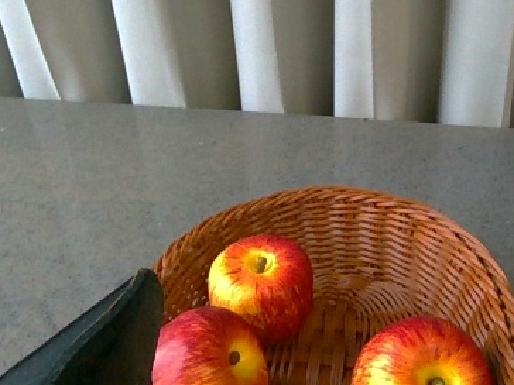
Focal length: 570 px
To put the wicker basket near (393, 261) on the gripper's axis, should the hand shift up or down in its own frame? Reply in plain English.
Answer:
The gripper should go down.
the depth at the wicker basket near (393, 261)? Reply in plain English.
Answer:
I'd say 430 millimetres.
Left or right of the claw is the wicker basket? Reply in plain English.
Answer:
Pretty sure it's right.
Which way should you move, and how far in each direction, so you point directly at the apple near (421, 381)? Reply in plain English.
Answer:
Shift it 36 millimetres right and 166 millimetres down.
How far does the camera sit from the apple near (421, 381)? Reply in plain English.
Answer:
Somewhere near 286 millimetres.
